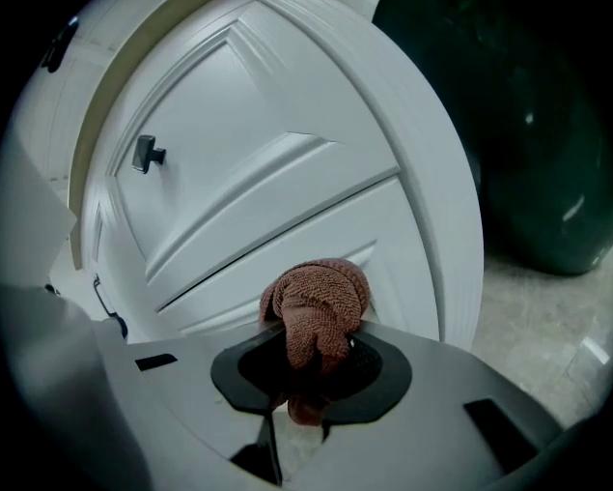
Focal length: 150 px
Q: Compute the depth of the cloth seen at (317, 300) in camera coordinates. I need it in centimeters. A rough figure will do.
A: 8
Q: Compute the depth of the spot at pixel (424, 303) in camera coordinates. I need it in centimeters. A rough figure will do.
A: 9
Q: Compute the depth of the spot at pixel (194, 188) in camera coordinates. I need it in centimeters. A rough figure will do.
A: 9
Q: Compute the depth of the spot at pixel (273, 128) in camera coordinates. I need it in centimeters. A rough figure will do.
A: 7
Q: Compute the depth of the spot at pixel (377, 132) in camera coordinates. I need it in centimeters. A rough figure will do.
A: 6
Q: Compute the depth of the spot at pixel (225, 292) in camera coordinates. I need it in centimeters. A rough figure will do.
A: 10
